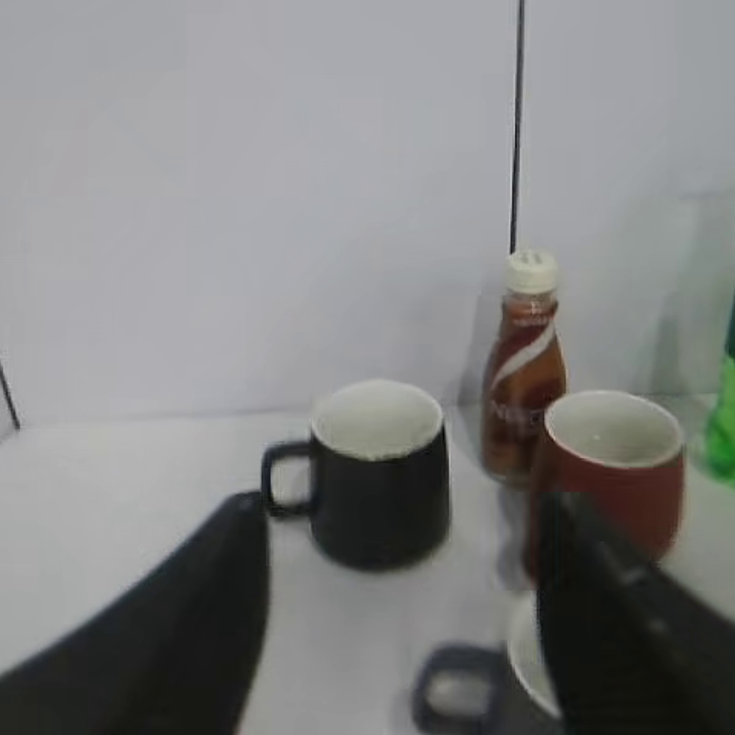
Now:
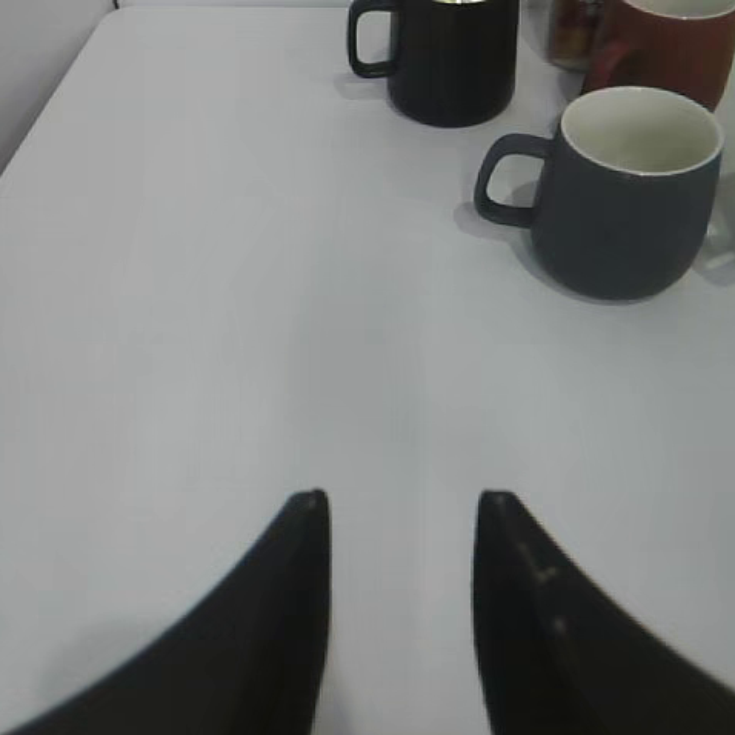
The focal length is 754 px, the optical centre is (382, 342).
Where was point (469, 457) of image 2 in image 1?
out of view
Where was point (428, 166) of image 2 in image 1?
[358, 637]
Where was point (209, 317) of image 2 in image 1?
out of view
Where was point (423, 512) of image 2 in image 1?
out of view
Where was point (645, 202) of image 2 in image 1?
out of view
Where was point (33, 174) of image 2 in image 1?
out of view
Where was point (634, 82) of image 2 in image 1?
hidden
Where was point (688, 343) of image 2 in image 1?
out of view
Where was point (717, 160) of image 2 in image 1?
hidden
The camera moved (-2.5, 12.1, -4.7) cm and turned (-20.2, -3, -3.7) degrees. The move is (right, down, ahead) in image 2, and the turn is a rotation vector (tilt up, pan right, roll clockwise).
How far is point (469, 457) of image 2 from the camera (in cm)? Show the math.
Match in image 1: out of view, so can't triangulate
Estimated depth ~ 33.8 cm
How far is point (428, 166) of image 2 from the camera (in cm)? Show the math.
Match in image 1: (358, 637)
Lens distortion: small
Without the rotation = (358, 637) rotated by (20.2, 3, 3.7) degrees = (389, 357)
Shift in y = 357 - 166 = 191 px
Pixels from centre = 357 - 342 = 15 px
Depth = (focal length * move down - pixels from centre * move ahead) / shift = (754 * 12.1 - 15 * (-4.7)) / 191 = (9123.4 - (-70.5)) / 191 = 9193.9 / 191 = 48.1 cm
